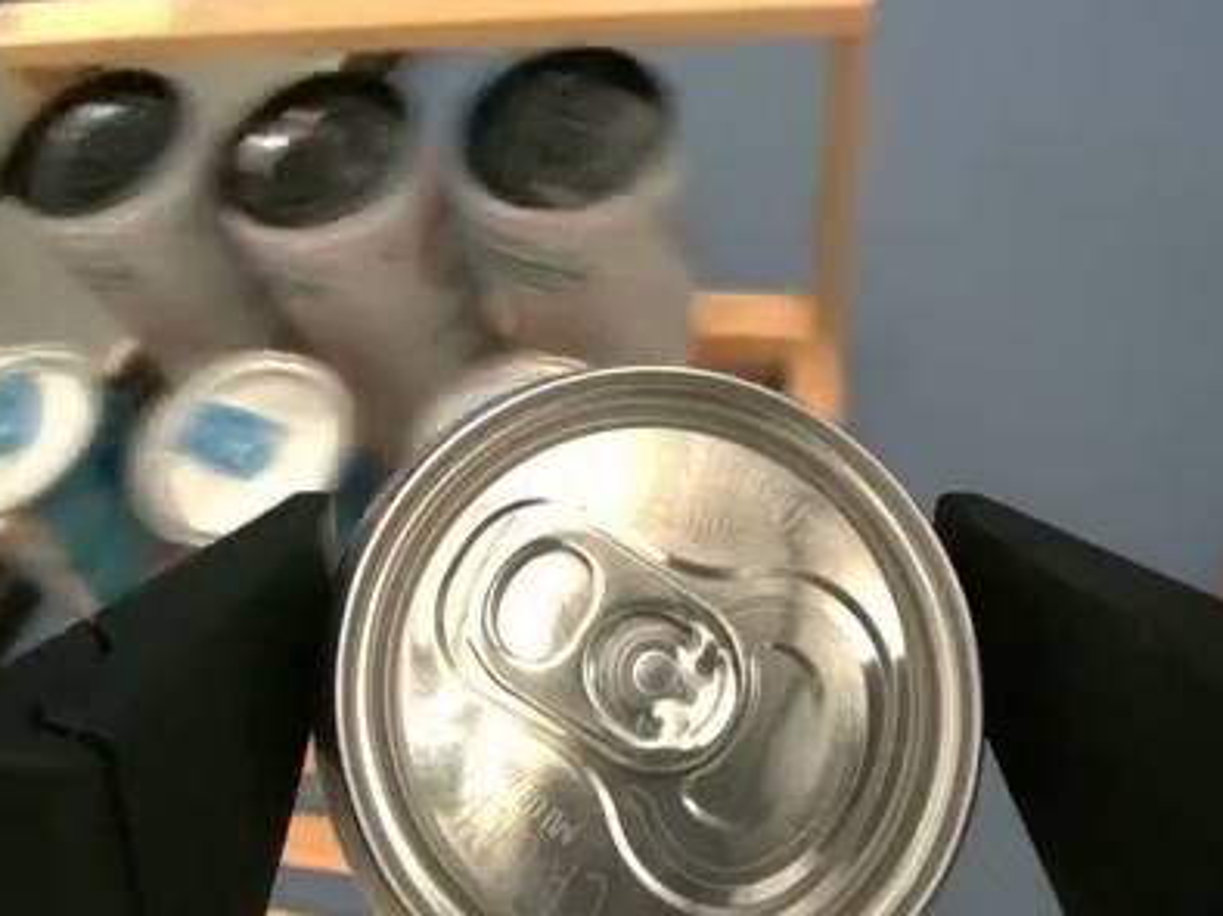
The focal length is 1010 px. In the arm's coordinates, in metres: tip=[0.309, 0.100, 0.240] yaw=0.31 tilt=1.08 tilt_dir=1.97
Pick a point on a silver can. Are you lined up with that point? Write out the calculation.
Silver can: pixel (653, 638)
Where the gripper would land if lowered straight down: (639, 541)
Gap right in the picture: about 0.001 m
Gap up in the picture: about -0.013 m
Picture right, in the arm's axes = (cos(yaw), sin(yaw)) = (cos(0.31), sin(0.31)) = (0.952, 0.305)
Picture up, in the arm's axes = (-sin(yaw), cos(yaw)) = (-0.305, 0.952)
Move = gap right * picture right + gap up * picture up = 0.001 * (0.952, 0.305) + (-0.013) * (-0.305, 0.952) = (0.005, -0.012) m
New position = tip + move = (0.309, 0.100) + (0.005, -0.012) = (0.314, 0.088) m
Length of the move = sqrt(0.005^2 + (-0.012)^2) = 0.013 m
Lined up (within 0.02 m)? 0.013 < 0.02, so yes
